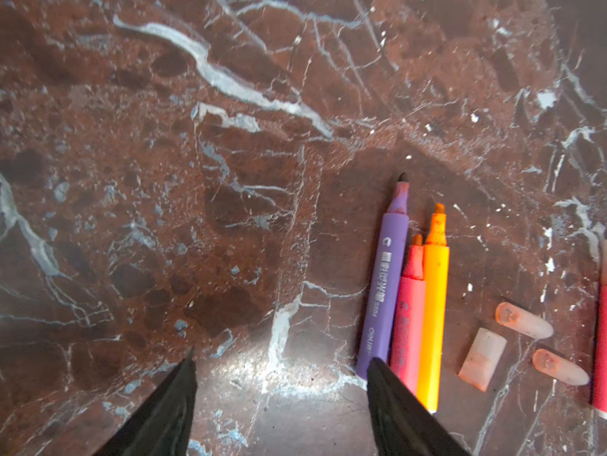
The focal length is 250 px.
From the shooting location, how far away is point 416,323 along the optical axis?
16.2 cm

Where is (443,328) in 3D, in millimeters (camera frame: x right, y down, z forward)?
(87, 59, 169)

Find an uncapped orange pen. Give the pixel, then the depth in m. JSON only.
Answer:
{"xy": [434, 308], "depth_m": 0.167}

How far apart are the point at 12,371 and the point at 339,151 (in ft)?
0.636

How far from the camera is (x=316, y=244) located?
0.155m

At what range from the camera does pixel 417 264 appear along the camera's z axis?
166 millimetres

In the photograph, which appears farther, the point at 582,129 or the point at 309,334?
the point at 582,129

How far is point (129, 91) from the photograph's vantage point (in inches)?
4.77

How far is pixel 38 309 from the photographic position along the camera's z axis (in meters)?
0.108

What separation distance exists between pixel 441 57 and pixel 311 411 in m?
0.234

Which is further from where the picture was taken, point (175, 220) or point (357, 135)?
point (357, 135)

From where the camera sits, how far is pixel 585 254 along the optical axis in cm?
23.6

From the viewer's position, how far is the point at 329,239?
15.8 centimetres

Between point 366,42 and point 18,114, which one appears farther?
point 366,42

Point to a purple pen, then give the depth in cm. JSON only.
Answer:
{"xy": [385, 284], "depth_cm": 15.6}

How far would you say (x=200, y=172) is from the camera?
133mm

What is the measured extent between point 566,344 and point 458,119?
0.632 feet

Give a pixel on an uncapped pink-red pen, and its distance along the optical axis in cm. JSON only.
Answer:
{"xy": [409, 315], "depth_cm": 16.2}

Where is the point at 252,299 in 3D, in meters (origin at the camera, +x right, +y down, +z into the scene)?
(-0.029, 0.037, 0.141)

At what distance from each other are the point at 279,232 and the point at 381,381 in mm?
86
